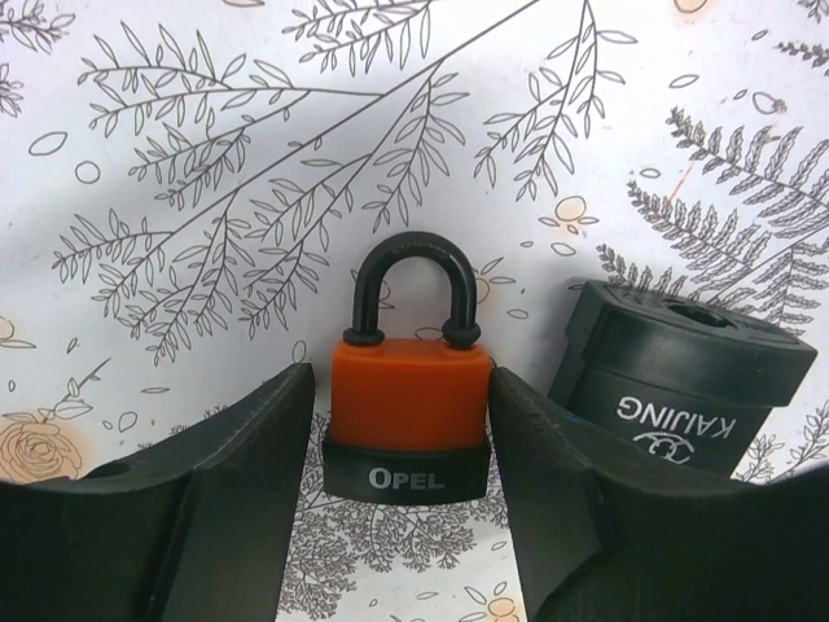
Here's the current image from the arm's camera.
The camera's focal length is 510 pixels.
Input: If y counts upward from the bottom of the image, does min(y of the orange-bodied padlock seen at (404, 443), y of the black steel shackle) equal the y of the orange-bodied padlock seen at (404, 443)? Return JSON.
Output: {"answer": "yes"}
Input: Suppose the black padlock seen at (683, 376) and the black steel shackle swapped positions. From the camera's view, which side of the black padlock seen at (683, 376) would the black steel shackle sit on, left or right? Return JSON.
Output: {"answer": "right"}
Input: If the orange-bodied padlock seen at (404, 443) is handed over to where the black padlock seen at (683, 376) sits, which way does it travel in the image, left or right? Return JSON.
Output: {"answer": "right"}
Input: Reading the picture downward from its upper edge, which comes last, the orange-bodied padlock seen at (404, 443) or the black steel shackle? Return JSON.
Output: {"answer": "the orange-bodied padlock"}
